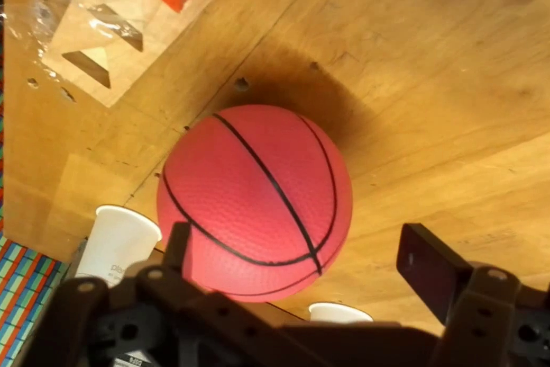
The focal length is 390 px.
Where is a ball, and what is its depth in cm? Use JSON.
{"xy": [256, 182], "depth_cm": 19.0}
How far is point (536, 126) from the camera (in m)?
0.21
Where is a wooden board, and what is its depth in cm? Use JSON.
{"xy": [420, 70], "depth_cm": 20.2}
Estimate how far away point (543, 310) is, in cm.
10.9
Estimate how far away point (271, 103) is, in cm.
25.3
